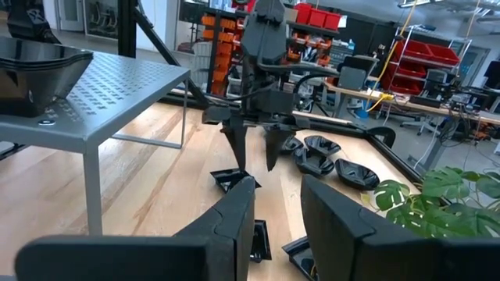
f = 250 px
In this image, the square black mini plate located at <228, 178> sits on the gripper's left.
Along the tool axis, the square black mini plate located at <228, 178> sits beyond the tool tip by 27 centimetres.
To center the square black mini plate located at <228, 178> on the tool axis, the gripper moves 5 centimetres to the left and 14 centimetres down.
